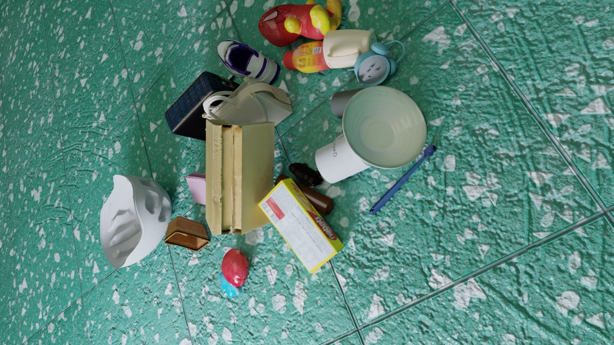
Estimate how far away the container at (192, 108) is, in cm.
120.3
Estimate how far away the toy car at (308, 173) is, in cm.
103.5
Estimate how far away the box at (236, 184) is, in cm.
101.0
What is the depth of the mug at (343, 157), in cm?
96.2
